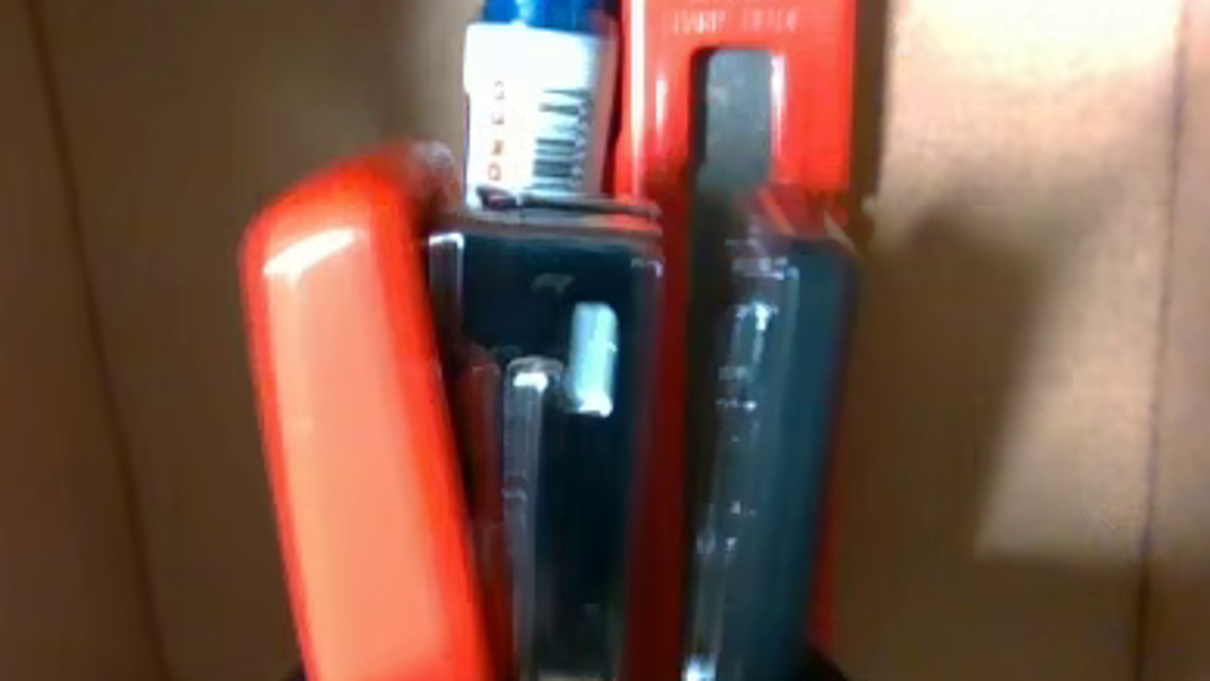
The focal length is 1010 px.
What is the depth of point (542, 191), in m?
0.105
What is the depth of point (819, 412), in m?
0.070
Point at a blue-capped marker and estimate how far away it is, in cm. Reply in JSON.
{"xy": [545, 29], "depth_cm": 10.3}
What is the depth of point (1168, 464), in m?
0.115
